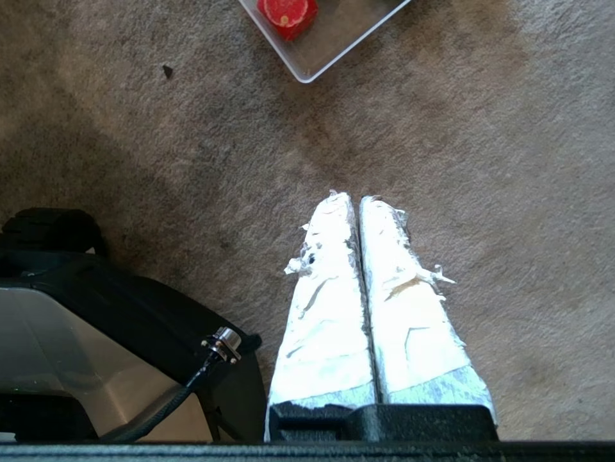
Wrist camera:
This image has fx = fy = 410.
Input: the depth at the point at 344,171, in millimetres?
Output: Maybe 527 millimetres.
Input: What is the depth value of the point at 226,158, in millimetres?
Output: Close to 531 millimetres.
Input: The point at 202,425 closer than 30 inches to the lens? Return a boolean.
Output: True
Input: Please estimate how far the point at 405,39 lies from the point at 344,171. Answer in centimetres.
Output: That's roughly 17.0 centimetres.
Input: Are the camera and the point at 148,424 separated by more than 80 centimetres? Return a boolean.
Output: False
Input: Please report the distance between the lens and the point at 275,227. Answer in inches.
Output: Around 21.8 inches.
